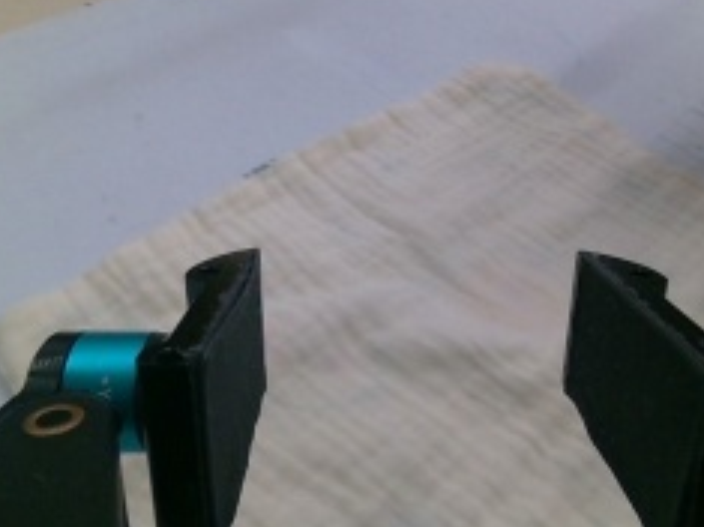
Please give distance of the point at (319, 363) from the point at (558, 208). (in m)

roughly 0.138 m

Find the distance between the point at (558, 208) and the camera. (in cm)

roughly 29.3 cm

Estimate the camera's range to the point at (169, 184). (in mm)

roughly 268 mm

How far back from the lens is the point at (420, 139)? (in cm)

roughly 31.0 cm

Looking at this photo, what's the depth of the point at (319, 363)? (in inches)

roughly 8.8 in

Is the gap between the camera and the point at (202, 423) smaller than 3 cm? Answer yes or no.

no

